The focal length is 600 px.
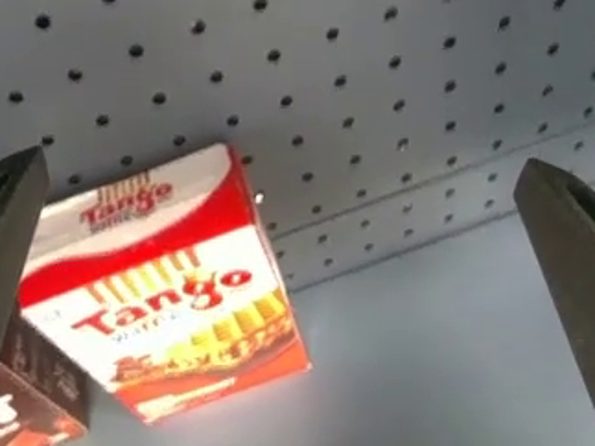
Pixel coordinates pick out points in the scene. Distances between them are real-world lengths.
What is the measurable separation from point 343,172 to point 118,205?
11.5cm

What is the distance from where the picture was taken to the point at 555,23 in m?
0.27

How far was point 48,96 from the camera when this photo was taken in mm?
224

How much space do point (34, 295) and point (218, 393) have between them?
131mm

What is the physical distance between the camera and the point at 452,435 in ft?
1.00

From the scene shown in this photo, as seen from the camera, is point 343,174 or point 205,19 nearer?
point 205,19

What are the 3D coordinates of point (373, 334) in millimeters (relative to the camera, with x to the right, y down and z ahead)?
(41, 61, 343)

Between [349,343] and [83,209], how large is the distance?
0.545 ft

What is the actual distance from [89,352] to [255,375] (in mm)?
94

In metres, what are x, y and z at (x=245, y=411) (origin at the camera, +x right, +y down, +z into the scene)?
(-0.028, 0.101, 0.327)

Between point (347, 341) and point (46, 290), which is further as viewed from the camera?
point (347, 341)

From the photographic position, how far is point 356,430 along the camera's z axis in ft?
1.03

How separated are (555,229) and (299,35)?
15.3cm

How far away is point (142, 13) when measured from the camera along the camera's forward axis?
211 millimetres

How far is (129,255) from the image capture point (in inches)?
9.03

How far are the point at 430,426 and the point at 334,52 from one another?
7.38 inches

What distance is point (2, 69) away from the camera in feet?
0.69

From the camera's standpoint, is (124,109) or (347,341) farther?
(347,341)

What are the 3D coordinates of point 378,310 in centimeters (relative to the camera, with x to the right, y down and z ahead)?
(4.5, 4.9, 35.0)

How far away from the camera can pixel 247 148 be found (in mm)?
276

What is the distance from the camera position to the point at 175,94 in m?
0.24
